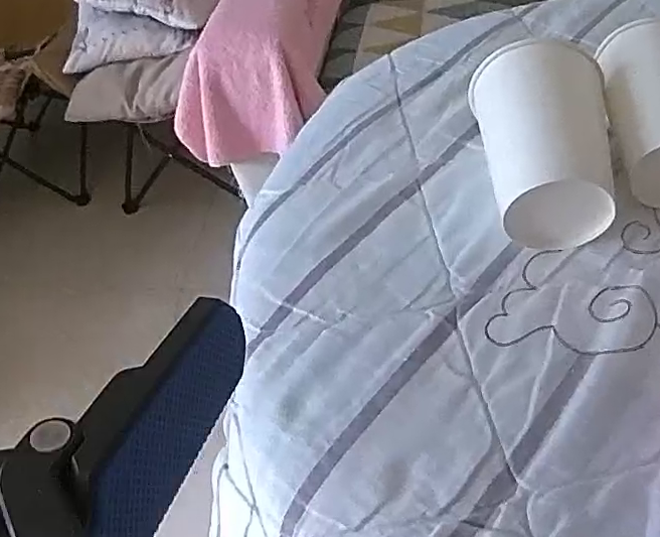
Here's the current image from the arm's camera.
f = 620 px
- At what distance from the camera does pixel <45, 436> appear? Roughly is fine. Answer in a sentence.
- From where the picture was taken, pixel <45, 436> is about 8 cm away.
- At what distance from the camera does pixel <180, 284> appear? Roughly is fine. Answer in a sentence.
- From where the picture was taken, pixel <180, 284> is about 134 cm away.
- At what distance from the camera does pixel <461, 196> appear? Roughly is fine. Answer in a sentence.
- From where the picture was taken, pixel <461, 196> is about 31 cm away.
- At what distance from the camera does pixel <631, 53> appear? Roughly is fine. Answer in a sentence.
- From where the picture was taken, pixel <631, 53> is about 28 cm away.
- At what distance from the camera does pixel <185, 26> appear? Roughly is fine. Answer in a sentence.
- From where the picture was taken, pixel <185, 26> is about 116 cm away.
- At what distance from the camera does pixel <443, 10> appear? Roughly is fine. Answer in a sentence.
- From where the picture was taken, pixel <443, 10> is about 118 cm away.
